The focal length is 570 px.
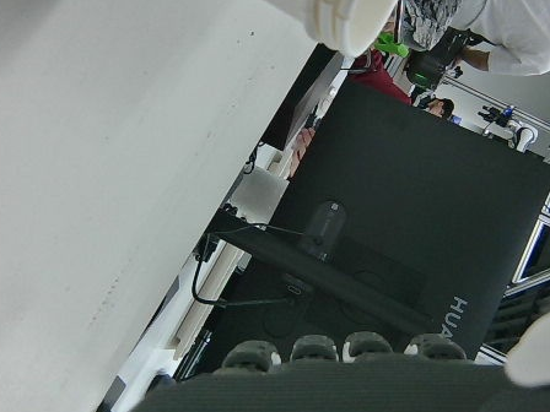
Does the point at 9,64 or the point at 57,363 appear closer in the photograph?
the point at 9,64

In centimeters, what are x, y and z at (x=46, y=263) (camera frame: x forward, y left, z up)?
(31.6, 12.3, -3.1)

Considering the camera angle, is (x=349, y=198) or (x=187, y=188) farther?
(x=349, y=198)

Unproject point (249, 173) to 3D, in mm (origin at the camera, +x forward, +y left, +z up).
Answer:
(934, 40, 53)

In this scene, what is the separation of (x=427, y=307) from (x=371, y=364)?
646 mm

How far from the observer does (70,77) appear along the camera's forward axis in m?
0.26

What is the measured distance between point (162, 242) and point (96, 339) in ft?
0.29

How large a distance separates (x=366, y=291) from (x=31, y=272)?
420 mm

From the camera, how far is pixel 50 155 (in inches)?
10.74

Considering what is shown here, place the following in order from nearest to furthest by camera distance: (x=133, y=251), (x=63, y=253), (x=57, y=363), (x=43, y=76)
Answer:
1. (x=43, y=76)
2. (x=63, y=253)
3. (x=57, y=363)
4. (x=133, y=251)

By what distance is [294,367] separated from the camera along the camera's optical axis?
4.01 inches

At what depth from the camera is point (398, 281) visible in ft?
2.38

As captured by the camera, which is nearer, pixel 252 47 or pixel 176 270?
pixel 252 47

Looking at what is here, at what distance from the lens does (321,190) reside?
2.509ft

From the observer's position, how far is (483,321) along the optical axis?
705 millimetres

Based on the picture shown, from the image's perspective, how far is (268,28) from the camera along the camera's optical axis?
1.509 feet

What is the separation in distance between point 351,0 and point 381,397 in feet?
0.33

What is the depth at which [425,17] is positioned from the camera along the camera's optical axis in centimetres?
201.6

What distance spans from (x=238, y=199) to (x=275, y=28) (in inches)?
18.12

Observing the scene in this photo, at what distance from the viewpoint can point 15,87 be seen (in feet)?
0.76

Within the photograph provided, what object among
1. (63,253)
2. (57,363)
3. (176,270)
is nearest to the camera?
(63,253)

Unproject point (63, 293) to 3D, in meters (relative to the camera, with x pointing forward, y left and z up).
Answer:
(0.355, 0.127, -0.053)
